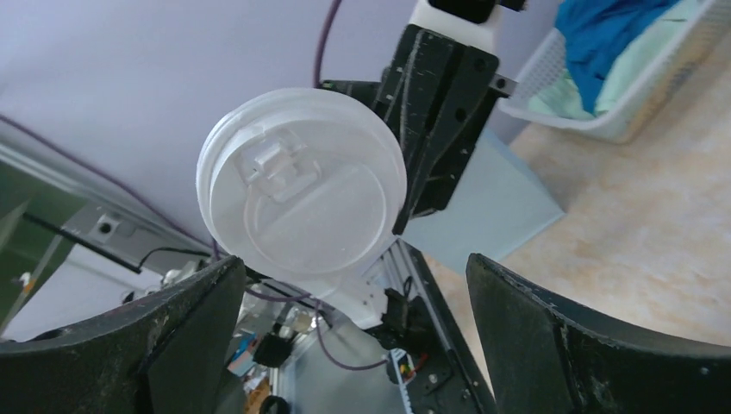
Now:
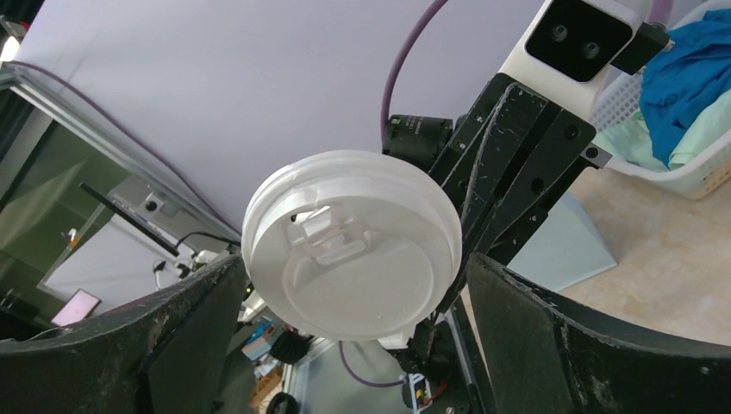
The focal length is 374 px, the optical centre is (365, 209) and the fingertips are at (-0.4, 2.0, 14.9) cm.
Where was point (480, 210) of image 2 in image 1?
[415, 141]
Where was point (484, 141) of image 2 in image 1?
[407, 83]
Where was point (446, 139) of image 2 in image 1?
[374, 95]
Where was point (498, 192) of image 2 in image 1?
[428, 125]
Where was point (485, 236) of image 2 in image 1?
[424, 161]
